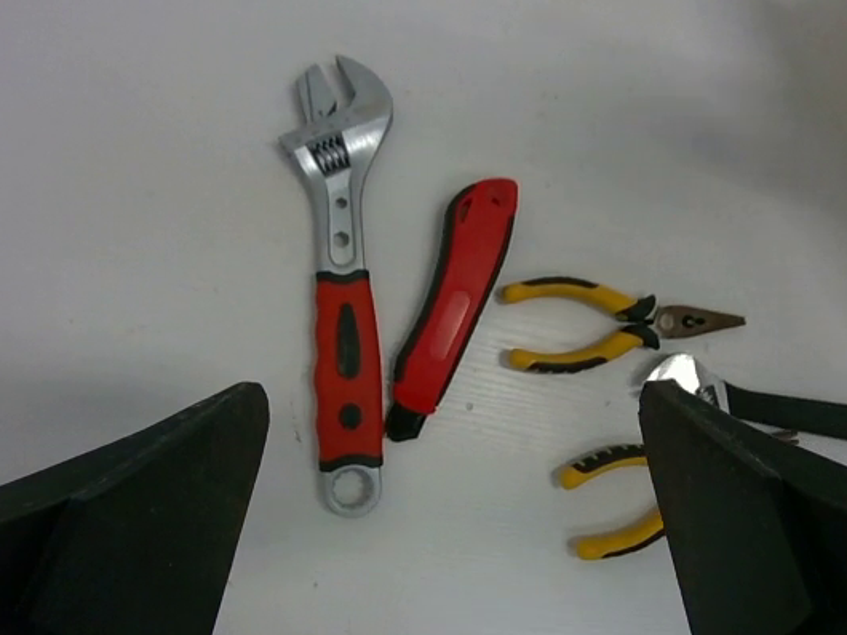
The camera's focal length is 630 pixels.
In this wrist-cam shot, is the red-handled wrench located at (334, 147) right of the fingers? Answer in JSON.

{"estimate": false}

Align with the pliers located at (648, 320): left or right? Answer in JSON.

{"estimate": "right"}

